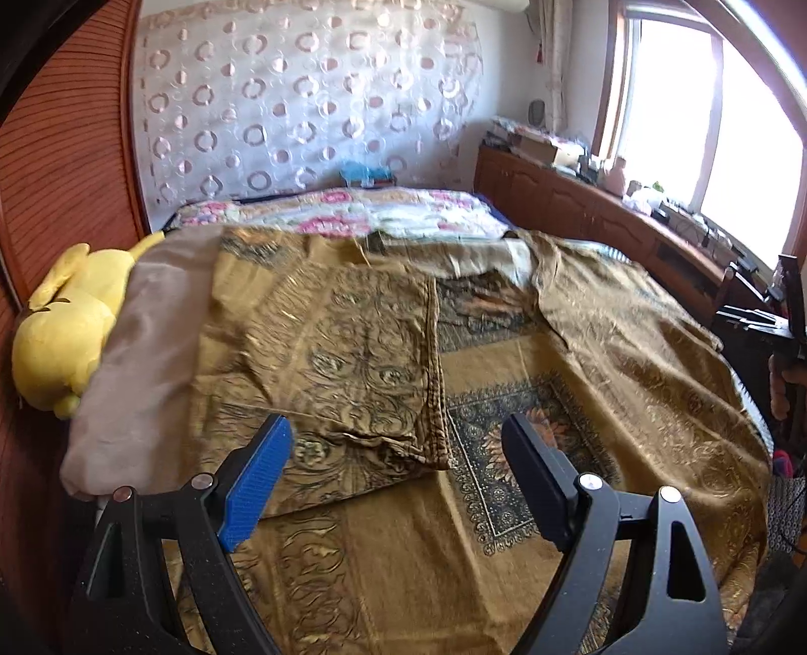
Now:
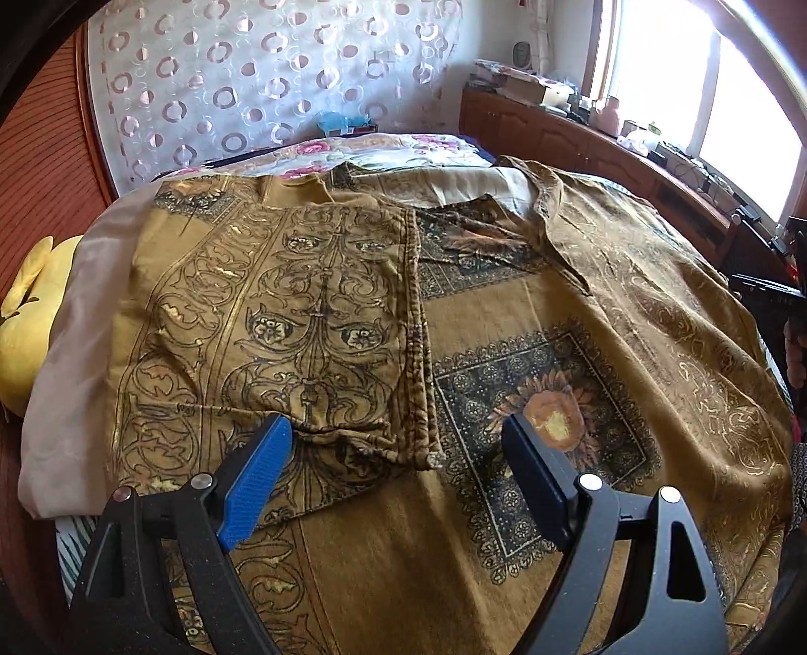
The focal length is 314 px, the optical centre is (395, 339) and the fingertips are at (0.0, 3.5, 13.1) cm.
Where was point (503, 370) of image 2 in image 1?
[497, 406]
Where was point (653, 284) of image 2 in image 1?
[630, 343]
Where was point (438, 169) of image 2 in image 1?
[454, 238]
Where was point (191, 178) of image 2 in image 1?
[250, 227]
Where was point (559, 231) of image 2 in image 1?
[551, 299]
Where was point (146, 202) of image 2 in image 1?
[207, 241]
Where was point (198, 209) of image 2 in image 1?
[261, 258]
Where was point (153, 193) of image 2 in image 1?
[214, 234]
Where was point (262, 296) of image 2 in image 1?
[318, 338]
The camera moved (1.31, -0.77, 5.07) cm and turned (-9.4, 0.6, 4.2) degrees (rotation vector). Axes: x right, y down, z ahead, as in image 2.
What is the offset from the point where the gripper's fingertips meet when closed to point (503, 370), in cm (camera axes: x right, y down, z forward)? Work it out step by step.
Match in image 1: (497, 406)
Lens distortion: too large to triangulate
Depth ~ 13.6 cm
Right of the camera ~ 4.9 cm
Down from the camera ~ 1.4 cm
From the fingertips = (right, down, depth) - fingertips = (4.9, 1.4, 13.6) - (0.0, 3.5, 13.1) = (4.9, -2.1, 0.5) cm
If I closed now, would that point be between the fingertips? no
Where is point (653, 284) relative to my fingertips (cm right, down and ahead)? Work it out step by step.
Match in image 1: (630, 343)
Lens distortion: too large to triangulate
Depth ~ 18.6 cm
Right of the camera ~ 20.9 cm
Down from the camera ~ -4.4 cm
From the fingertips = (right, down, depth) - fingertips = (20.9, -4.4, 18.6) - (0.0, 3.5, 13.1) = (20.9, -7.9, 5.5) cm
If I closed now, would that point be between the fingertips? no
